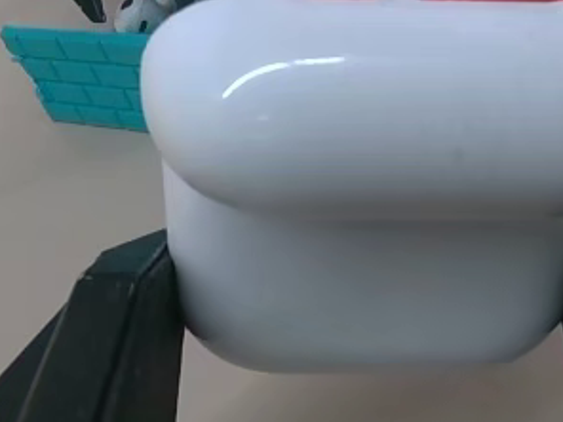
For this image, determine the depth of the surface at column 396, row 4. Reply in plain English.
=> Looks like 73 millimetres.
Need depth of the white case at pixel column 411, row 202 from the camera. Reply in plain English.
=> 72 millimetres, roughly.
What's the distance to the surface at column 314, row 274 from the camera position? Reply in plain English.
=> Close to 85 millimetres.
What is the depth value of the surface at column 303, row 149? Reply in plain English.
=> Somewhere near 68 millimetres.
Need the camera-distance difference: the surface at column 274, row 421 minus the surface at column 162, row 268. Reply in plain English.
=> Depth difference is 45 millimetres.
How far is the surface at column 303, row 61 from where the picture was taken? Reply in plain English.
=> About 68 millimetres from the camera.
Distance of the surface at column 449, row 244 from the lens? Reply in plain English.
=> Close to 83 millimetres.
